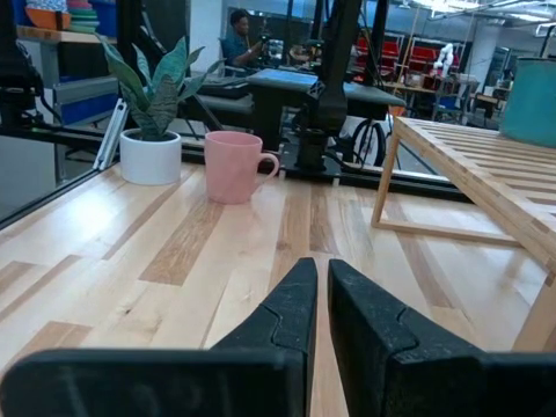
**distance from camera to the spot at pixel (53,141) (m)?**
0.819 m

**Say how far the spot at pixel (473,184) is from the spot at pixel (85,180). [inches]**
23.3 in

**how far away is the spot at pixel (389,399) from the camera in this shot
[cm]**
5.8 cm

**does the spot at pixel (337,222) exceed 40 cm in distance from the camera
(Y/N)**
Y

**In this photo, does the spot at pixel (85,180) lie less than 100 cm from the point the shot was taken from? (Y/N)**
Y

